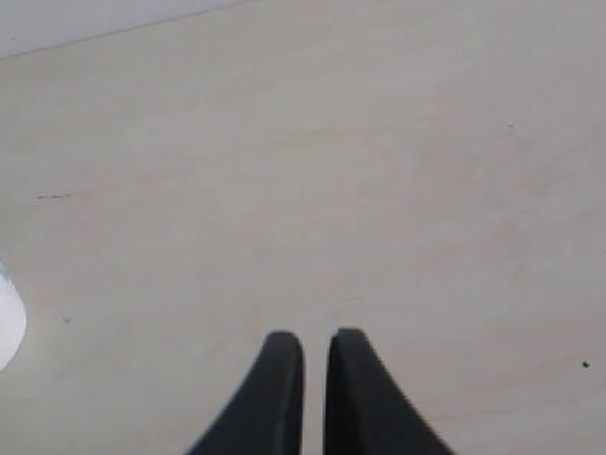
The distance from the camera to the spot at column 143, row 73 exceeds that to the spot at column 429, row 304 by 246 millimeters.
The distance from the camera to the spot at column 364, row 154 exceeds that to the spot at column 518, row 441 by 163 millimeters.
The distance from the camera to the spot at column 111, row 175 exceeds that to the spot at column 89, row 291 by 85 millimeters.
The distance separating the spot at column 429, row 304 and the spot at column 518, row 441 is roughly 80 millimeters.
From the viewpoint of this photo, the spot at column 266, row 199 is 431 millimeters away.
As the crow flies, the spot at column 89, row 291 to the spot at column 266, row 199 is 113 millimeters.
